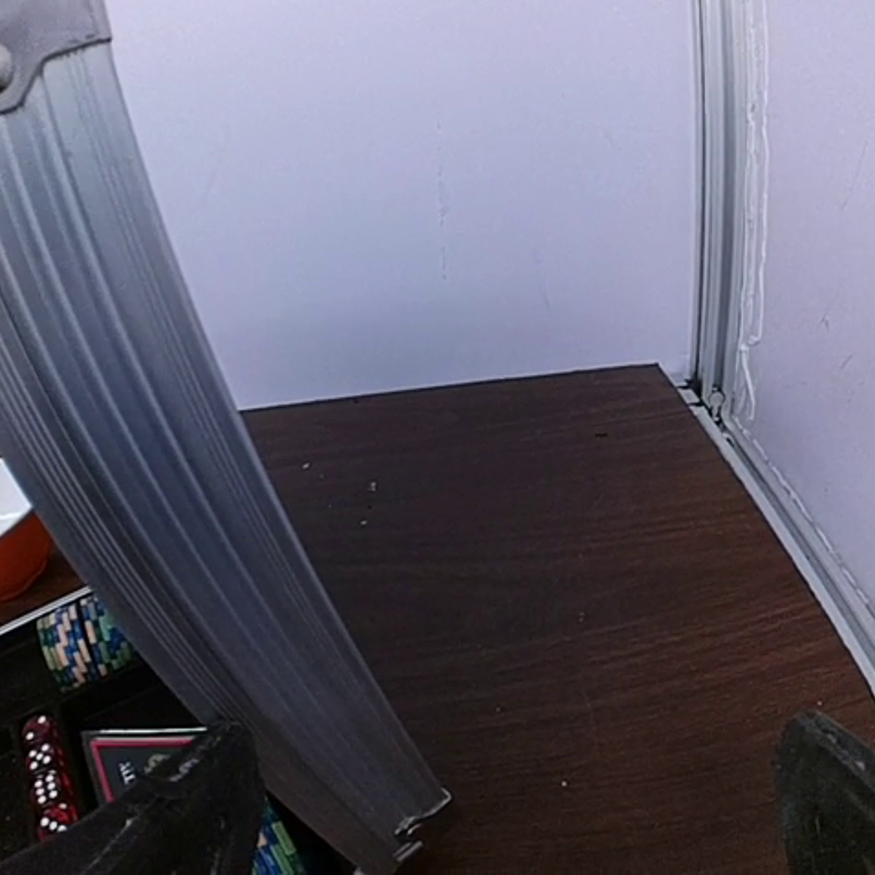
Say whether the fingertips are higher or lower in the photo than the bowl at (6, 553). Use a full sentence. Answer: The fingertips are lower in the photo.
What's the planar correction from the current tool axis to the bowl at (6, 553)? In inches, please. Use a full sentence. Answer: To center the bowl at (6, 553) on the tool axis, the gripper moves 10.9 inches left and 3.1 inches down.
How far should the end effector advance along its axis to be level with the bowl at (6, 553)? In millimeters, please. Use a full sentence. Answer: The approach depth from the fingertips to the bowl at (6, 553) is about 149 millimeters.
